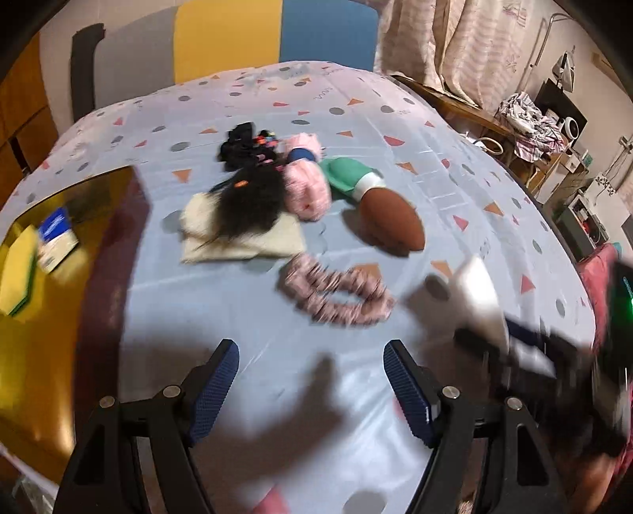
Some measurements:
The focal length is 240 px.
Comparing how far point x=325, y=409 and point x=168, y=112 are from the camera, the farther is point x=168, y=112.
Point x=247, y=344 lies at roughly 161 mm from the camera.
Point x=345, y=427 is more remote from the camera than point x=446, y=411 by 73 mm.
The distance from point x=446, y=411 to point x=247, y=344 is 132 mm.
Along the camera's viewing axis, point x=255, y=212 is 180 mm out.
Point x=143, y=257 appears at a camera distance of 183 mm.
